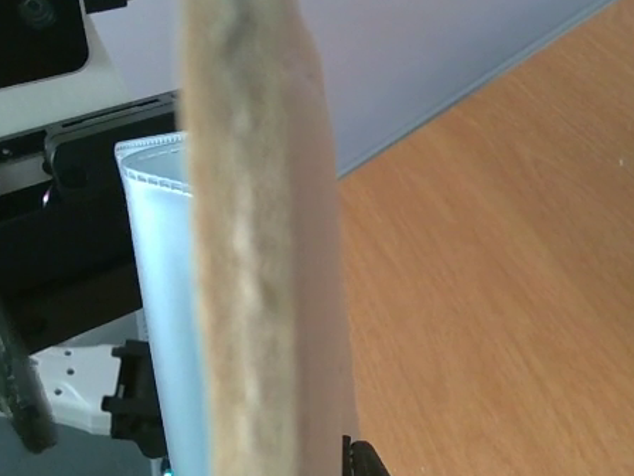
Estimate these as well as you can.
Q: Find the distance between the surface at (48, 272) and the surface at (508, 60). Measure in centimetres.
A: 68.4
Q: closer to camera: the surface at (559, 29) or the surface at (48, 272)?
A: surface at (48, 272)
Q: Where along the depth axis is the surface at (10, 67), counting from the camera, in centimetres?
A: 15.3
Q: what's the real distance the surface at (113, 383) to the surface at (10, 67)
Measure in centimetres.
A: 34.2
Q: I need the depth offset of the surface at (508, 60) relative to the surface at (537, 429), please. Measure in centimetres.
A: 30.3
